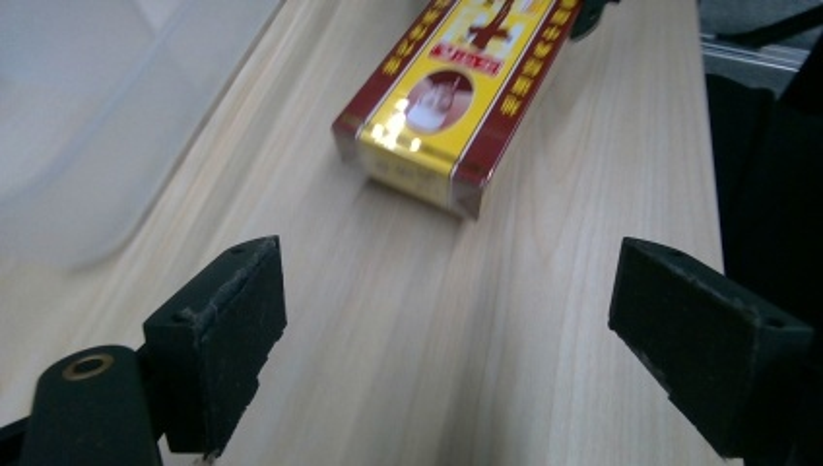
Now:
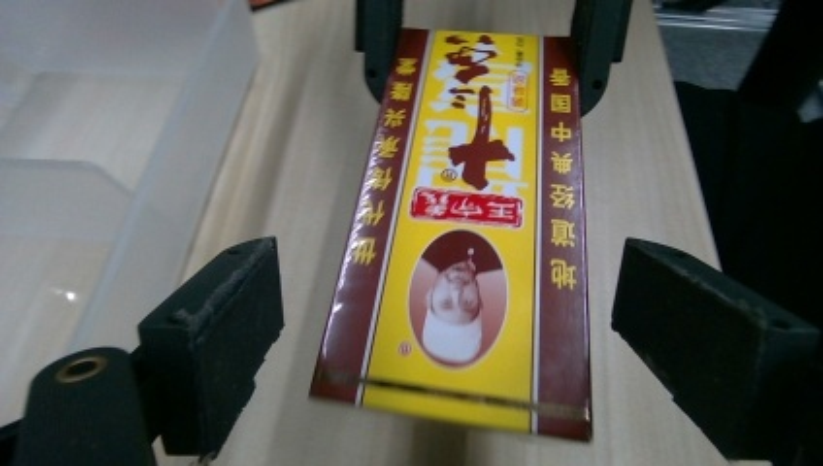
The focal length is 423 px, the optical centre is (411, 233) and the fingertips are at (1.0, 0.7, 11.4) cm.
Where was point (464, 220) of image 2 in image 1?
[461, 65]
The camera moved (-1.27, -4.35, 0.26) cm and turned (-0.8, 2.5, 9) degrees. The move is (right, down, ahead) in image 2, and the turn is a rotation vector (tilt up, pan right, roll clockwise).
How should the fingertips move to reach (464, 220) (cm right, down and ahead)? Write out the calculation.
In image 1: (461, 65)
Lens distortion: small
With the camera's turn undone = (461, 65) rotated by (0.8, -2.5, -9) degrees = (415, 54)
Disparity in y = 54 - 220 = -166 px
Pixels from centre = 54 - 233 = -179 px
Depth = (focal length * move down - pixels from centre * move ahead) / disparity = (423 * (-4.35) - (-179) * 0.26) / (-166) = (-1840.05 - (-46.54)) / (-166) = -1793.51 / (-166) = 10.8 cm
Right of the camera = (x - centre x) * depth / focal length = (464 - 411) * 10.8 / 423 = 1.4 cm
Down from the camera = (y - centre y) * depth / focal length = (220 - 233) * 10.8 / 423 = -0.3 cm
From the fingertips = (right, down, depth) - fingertips = (1.4, -0.3, 10.8) - (1.0, 0.7, 11.4) = (0.4, -1.0, -0.6) cm
Would the fingertips close on that exact spot? maybe
